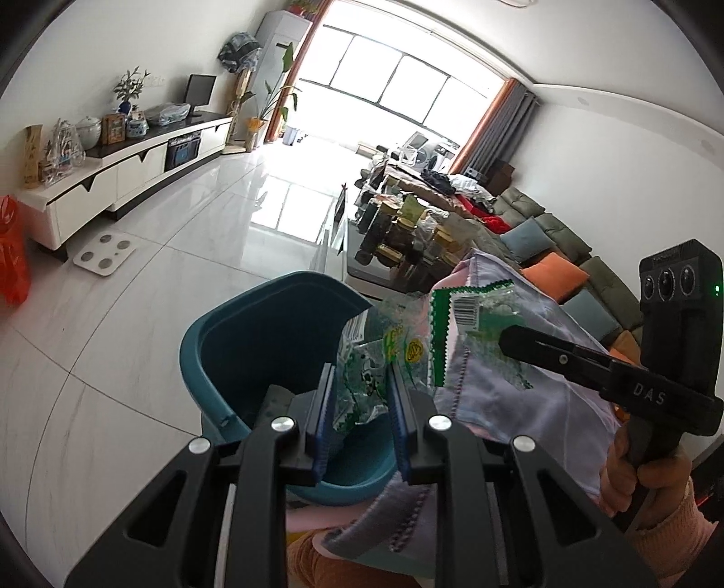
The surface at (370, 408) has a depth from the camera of 0.12 meters.
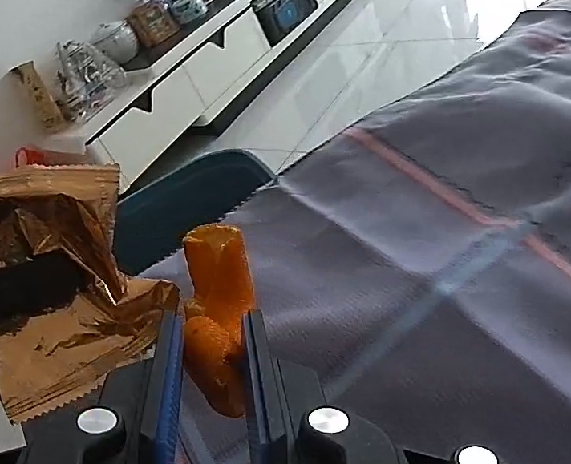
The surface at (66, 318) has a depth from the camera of 0.18 meters.
